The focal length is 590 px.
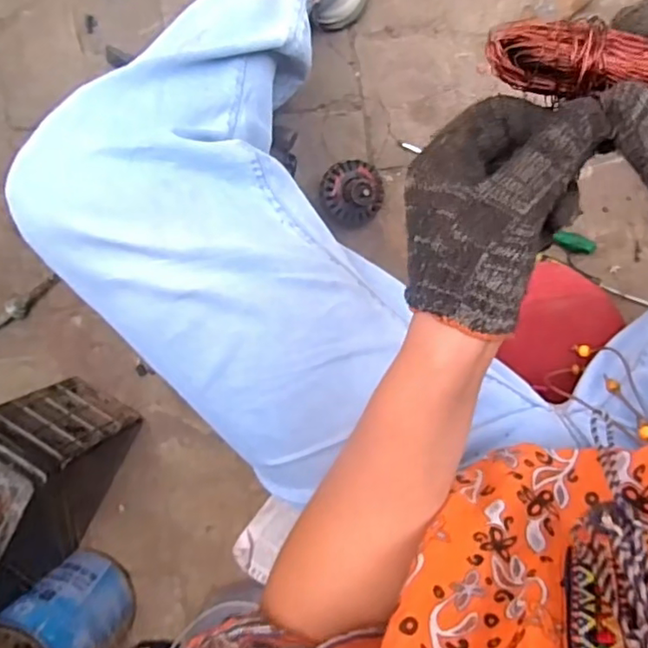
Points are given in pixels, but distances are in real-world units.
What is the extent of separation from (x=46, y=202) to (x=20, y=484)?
42.1cm

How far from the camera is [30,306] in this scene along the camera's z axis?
2.895 ft

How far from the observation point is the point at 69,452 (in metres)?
0.755

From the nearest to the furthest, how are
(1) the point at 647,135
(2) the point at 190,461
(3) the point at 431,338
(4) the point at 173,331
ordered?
1. (1) the point at 647,135
2. (3) the point at 431,338
3. (4) the point at 173,331
4. (2) the point at 190,461

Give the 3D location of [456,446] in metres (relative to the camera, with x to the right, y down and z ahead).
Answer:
(0.071, 0.063, 0.313)

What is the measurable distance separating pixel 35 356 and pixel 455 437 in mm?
757

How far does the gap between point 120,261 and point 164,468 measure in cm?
56.0

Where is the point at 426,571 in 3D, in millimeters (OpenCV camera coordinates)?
(50, 115, 288)

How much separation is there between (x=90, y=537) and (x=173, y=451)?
7.35 inches

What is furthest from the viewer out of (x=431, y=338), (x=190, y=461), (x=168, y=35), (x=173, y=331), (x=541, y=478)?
(x=190, y=461)

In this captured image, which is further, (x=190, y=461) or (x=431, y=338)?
(x=190, y=461)

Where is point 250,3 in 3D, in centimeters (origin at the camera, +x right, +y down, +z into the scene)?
(-6.9, -30.8, 55.5)

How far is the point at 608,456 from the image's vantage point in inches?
14.16

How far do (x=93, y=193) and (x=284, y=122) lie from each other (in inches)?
16.05

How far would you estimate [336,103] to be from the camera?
0.737m

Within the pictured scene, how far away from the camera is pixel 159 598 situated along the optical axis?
924mm

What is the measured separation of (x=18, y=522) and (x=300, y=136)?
1.757 ft

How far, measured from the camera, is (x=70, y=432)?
78.2 centimetres

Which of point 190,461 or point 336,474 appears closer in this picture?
point 336,474

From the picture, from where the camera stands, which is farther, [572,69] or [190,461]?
[190,461]

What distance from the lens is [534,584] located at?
0.956 feet

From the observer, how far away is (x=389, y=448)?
29.6cm

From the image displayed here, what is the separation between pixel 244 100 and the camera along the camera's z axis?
0.498m
